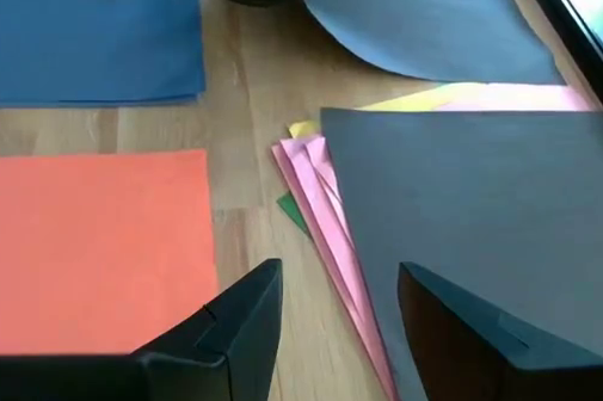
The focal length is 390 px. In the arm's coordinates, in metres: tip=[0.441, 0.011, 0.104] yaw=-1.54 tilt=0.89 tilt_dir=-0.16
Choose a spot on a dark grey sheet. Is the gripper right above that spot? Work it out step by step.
Dark grey sheet: at (506, 198)
Spot straight below the gripper: (277, 348)
Gap right in the image ≈ 0.175 m
Gap up in the image ≈ 0.117 m
Image right, in the arm's axes = (cos(yaw), sin(yaw)) = (cos(-1.54), sin(-1.54)) = (0.031, -1.000)
Image up, in the arm's axes = (-sin(yaw), cos(yaw)) = (1.000, 0.031)
Move = gap right × image right + gap up × image up = 0.175 × (0.031, -1.000) + 0.117 × (1.000, 0.031) = (0.122, -0.171) m
New position = tip + move = (0.441, 0.011) + (0.122, -0.171) = (0.563, -0.160) m
Length of the move = √(0.122² + (-0.171)²) = 0.210 m
Lined up (within 0.02 m)? 0.210 ≥ 0.02, so no
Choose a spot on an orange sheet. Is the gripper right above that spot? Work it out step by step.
Orange sheet: at (69, 241)
Spot straight below the gripper: (277, 348)
Gap right in the image ≈ -0.118 m
Gap up in the image ≈ 0.050 m
Image right, in the arm's axes = (cos(yaw), sin(yaw)) = (cos(-1.54), sin(-1.54)) = (0.031, -1.000)
Image up, in the arm's axes = (-sin(yaw), cos(yaw)) = (1.000, 0.031)
Move = gap right × image right + gap up × image up = -0.118 × (0.031, -1.000) + 0.050 × (1.000, 0.031) = (0.046, 0.120) m
New position = tip + move = (0.441, 0.011) + (0.046, 0.120) = (0.487, 0.131) m
Length of the move = √(0.046² + 0.120²) = 0.129 m
Lined up (within 0.02 m)? 0.129 ≥ 0.02, so no
